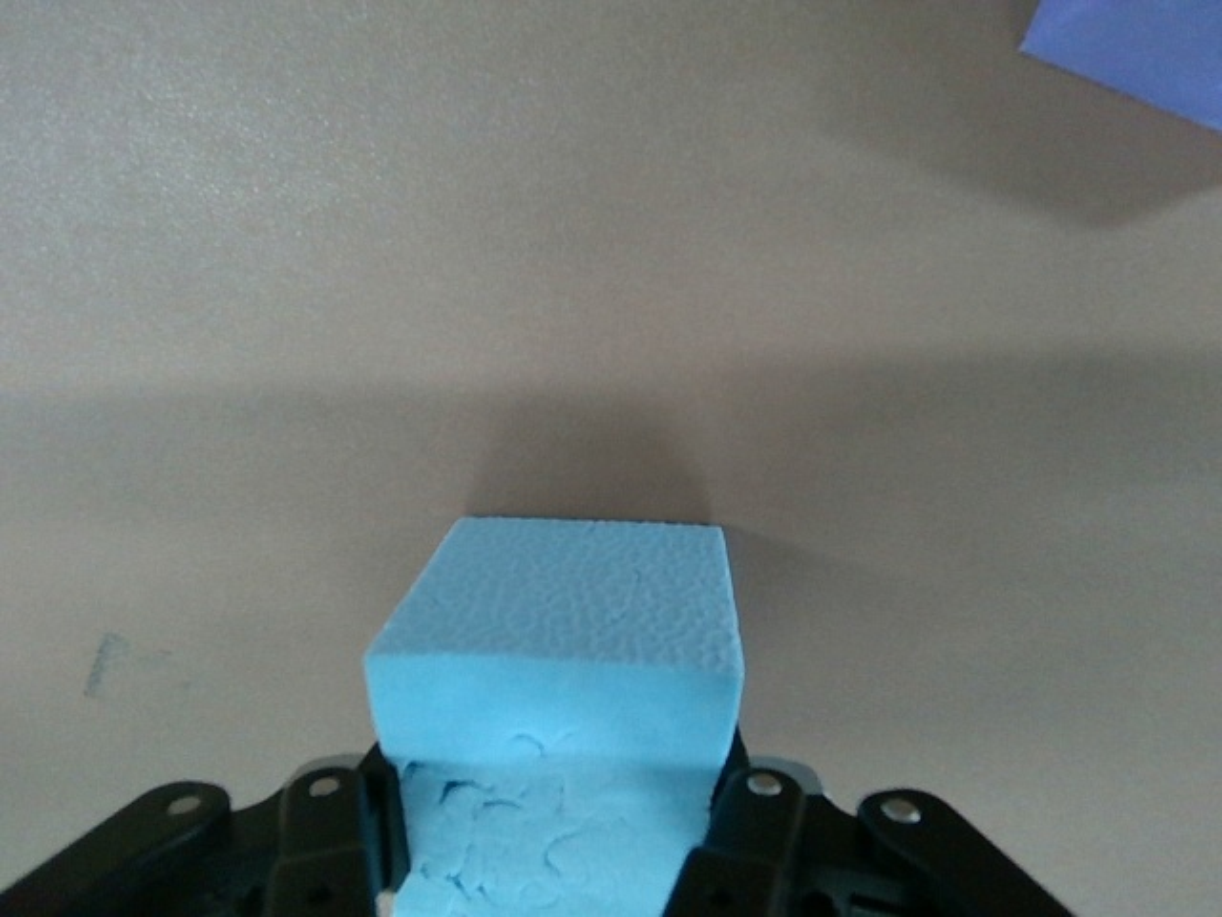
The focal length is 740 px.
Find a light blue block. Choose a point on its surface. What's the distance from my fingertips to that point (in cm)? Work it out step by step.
Where the fingertips would meet: at (570, 746), depth ~ 16.4 cm
Light blue block: at (554, 673), depth ~ 11.2 cm
Ahead = object depth - fingertip depth = 11.2 - 16.4 = -5.2 cm
Right of the fingertips ~ 0.1 cm
Down from the fingertips ~ -3.1 cm
Distance = sqrt(ahead**2 + right**2 + down**2) = sqrt((-5.2)**2 + 0.1**2 + (-3.1)**2) = 6.1 cm
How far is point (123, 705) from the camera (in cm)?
18.4
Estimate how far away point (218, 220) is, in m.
0.15
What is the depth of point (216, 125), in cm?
15.0
